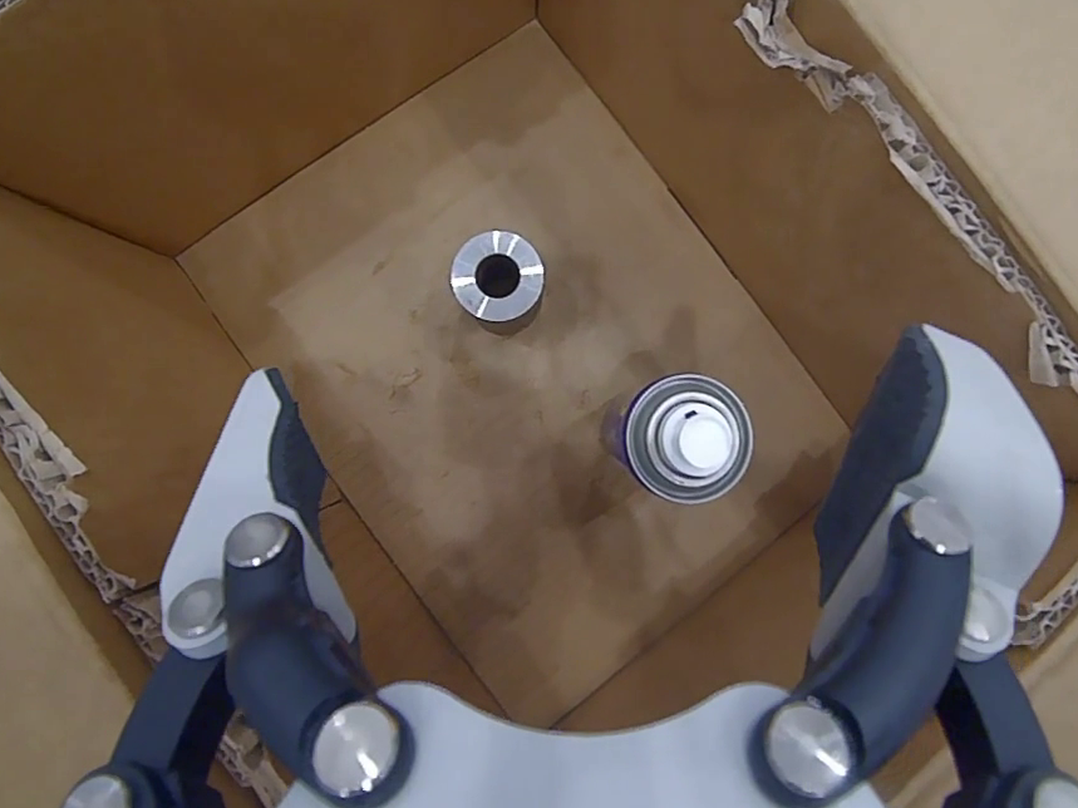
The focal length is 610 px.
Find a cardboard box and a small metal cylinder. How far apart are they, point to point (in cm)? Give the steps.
Cardboard box: pixel (173, 113), depth ≈ 21.2 cm
Small metal cylinder: pixel (497, 274), depth ≈ 26.3 cm
Difference in the image plane ≈ 12.2 cm
Depth difference = 26.3 - 21.2 = 5.1 cm
Distance = √(difference in the image plane² + depth difference²) = √(12.2² + 5.1²) = 13.2 cm
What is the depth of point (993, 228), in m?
0.160
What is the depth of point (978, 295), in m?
0.172
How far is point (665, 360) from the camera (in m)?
0.299
